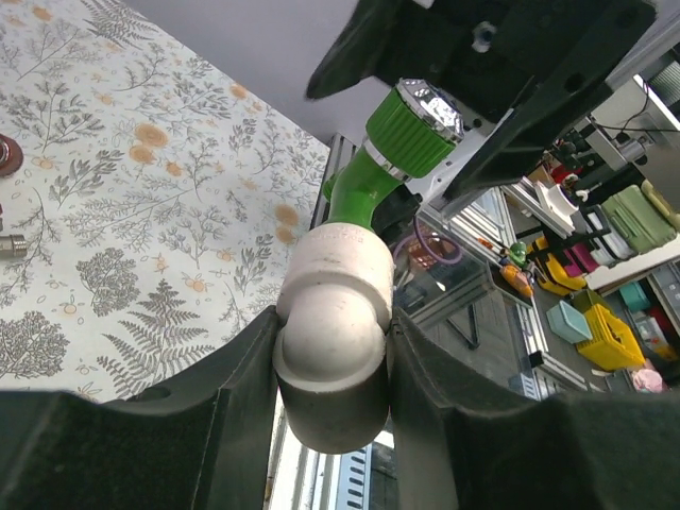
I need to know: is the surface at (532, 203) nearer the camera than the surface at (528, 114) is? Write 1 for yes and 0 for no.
0
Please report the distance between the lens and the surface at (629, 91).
798 millimeters
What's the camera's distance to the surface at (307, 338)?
109 millimeters
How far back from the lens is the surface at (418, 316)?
657 millimeters
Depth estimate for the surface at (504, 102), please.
250 millimeters
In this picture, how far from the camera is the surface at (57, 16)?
536 millimeters
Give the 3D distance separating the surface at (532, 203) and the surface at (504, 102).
1214 millimeters
